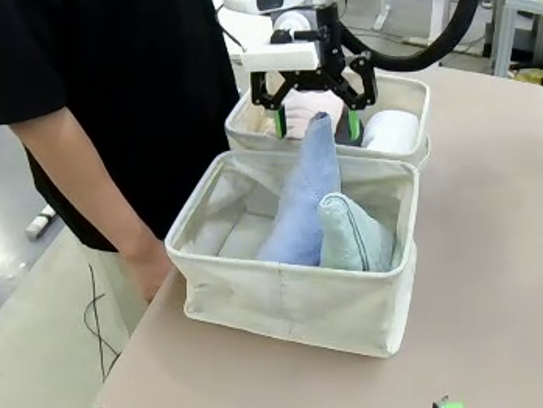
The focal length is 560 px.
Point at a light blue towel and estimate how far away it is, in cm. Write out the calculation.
Location: (360, 245)
Opposite edges: (357, 204), (357, 270)
Size in pixels = 270 - 204 = 66 px
Real size ≈ 6.9 cm
Distance = focal length · real size / size in pixels = 560 · 6.9 / 66 = 58.5 cm
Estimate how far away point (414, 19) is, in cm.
356.6
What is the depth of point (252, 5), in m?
0.532
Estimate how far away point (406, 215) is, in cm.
65.8
